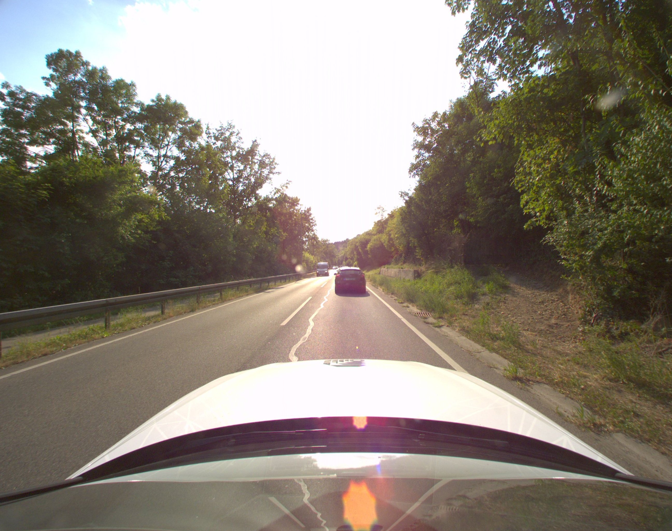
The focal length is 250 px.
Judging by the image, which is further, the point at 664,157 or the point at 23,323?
the point at 23,323

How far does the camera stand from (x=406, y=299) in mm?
10690

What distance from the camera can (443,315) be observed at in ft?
23.6

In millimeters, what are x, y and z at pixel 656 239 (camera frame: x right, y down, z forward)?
(4639, -354, 3699)

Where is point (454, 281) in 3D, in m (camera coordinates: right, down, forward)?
(4.91, 0.76, 10.82)

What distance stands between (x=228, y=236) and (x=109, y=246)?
8.26m

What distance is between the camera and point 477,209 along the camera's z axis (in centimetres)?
1163

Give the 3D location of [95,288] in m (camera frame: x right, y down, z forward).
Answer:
(-9.79, 0.97, 10.04)

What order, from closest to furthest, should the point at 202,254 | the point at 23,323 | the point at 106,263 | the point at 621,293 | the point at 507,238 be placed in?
the point at 23,323, the point at 621,293, the point at 106,263, the point at 507,238, the point at 202,254

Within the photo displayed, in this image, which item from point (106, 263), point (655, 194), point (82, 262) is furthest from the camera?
point (106, 263)

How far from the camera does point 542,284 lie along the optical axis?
29.3 ft

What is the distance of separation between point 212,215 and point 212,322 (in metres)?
13.8

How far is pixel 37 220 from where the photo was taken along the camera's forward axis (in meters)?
7.89

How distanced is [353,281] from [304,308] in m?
5.00

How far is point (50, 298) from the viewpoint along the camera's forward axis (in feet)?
29.5

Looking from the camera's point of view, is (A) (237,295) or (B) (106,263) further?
(A) (237,295)

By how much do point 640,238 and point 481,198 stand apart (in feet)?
28.7

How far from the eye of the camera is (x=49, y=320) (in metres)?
5.02

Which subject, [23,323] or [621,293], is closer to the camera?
[23,323]

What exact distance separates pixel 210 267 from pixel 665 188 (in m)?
19.7

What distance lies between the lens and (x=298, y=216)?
46084 mm

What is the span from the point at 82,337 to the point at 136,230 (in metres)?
6.56

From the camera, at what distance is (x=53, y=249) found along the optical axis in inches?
327
